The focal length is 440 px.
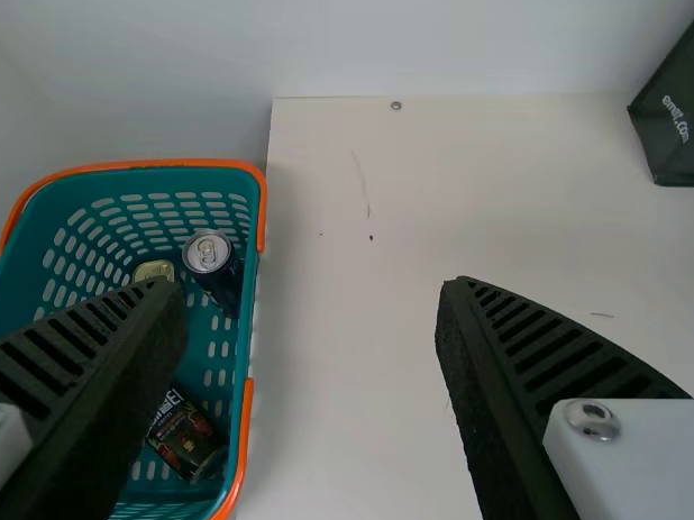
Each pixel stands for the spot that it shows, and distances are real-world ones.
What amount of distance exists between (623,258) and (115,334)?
53.2 centimetres

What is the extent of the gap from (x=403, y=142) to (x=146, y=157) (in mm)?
431

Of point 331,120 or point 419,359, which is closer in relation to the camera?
point 419,359

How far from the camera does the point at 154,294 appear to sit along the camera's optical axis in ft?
0.357

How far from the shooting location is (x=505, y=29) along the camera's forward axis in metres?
0.514

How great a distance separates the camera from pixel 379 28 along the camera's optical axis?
20.25 inches

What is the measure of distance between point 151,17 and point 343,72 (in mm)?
238

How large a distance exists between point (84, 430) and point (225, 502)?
1.019 ft

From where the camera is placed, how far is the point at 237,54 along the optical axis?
54.5 cm

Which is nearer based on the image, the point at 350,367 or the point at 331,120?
the point at 350,367

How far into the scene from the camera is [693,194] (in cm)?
52.0

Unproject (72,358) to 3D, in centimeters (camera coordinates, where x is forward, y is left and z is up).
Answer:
(8.4, 5.3, -1.9)

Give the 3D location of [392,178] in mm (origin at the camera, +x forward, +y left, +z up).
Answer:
(540, -56, 101)

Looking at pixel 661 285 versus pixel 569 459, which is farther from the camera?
pixel 661 285

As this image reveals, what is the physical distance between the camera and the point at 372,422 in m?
0.418

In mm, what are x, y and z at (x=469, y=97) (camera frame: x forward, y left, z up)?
(595, -169, 223)

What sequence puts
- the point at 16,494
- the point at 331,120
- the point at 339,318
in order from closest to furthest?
the point at 16,494 < the point at 339,318 < the point at 331,120

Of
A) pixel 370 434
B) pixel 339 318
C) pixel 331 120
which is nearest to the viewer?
pixel 370 434

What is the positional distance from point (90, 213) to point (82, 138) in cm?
21.2

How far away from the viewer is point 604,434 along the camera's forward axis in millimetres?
63

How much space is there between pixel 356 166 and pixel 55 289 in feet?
1.245

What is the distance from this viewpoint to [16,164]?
579 millimetres

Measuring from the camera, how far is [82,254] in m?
0.536
